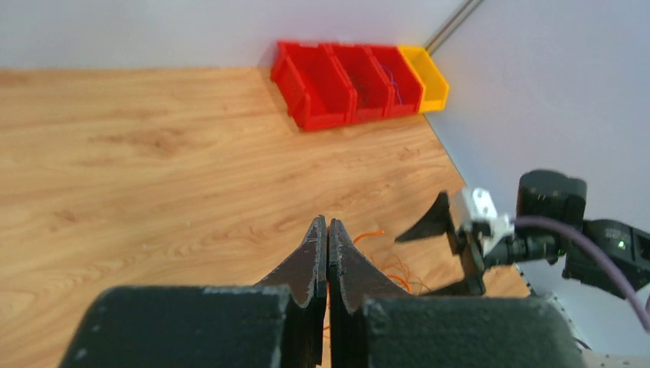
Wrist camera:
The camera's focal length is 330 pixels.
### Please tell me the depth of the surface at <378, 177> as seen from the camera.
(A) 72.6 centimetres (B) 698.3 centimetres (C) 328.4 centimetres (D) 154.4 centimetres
(A) 72.6 centimetres

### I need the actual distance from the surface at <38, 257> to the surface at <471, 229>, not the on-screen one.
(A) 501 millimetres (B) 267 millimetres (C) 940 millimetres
(A) 501 millimetres

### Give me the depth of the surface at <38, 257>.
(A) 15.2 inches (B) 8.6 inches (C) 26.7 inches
(A) 15.2 inches

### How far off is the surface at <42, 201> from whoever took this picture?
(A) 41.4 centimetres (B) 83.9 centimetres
(A) 41.4 centimetres

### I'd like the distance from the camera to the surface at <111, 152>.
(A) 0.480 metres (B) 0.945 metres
(A) 0.480 metres

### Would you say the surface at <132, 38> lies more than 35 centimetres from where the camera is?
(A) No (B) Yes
(B) Yes

